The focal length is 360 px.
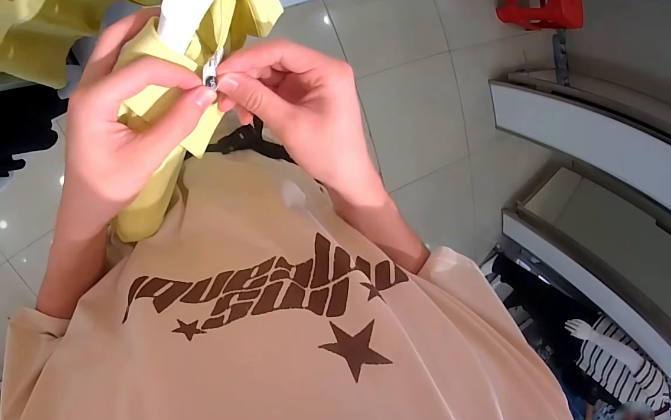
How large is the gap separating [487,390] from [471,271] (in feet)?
0.701

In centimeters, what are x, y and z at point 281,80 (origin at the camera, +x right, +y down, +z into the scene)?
(-3.8, -10.4, 27.5)

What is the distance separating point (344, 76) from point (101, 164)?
175mm

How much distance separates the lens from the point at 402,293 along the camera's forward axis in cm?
27.8

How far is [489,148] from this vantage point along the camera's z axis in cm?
212.7

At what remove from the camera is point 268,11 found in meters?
0.283

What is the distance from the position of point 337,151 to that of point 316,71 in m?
0.059

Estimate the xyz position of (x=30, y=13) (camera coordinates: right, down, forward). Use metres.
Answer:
(-0.329, -0.261, 0.268)

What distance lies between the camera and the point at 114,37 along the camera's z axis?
0.198m

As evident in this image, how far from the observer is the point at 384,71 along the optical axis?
64.67 inches

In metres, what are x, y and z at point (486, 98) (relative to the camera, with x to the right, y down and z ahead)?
(0.933, -0.683, 1.979)

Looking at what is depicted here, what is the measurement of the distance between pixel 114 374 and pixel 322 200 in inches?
9.97

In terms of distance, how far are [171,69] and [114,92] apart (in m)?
0.041

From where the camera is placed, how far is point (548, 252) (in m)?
2.398

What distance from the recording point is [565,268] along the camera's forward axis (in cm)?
225.2

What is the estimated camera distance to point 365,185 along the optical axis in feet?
0.956

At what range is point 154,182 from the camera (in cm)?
25.6
